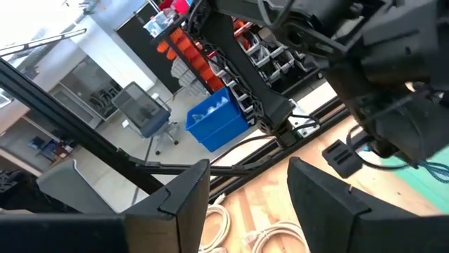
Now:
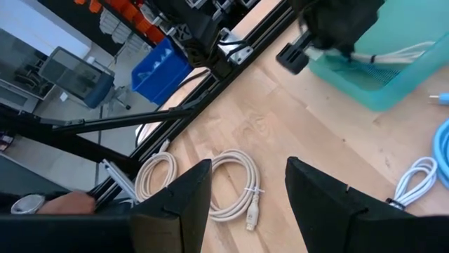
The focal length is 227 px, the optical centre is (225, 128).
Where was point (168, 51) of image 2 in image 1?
[224, 99]
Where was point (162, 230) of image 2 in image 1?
on the gripper
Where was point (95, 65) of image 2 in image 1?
[157, 101]
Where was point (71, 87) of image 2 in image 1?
[133, 116]
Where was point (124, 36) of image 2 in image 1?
[189, 81]
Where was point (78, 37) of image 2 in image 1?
[148, 75]
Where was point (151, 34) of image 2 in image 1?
[211, 82]
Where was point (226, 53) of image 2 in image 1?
[293, 126]
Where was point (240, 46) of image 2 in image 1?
[307, 123]
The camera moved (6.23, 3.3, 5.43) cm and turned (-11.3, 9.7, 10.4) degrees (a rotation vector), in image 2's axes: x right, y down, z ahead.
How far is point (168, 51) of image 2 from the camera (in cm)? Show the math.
In image 1: (224, 99)
Lens distortion: small
Corrected for the turn = (224, 99) rotated by (11.3, -9.7, -10.4) degrees = (174, 55)
Shift in x = 174 - 168 = 6 px, too small to triangulate
Depth: about 239.2 cm
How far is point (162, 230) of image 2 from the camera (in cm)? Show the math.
In image 1: it moves with the camera, so can't triangulate
Depth: about 4.7 cm
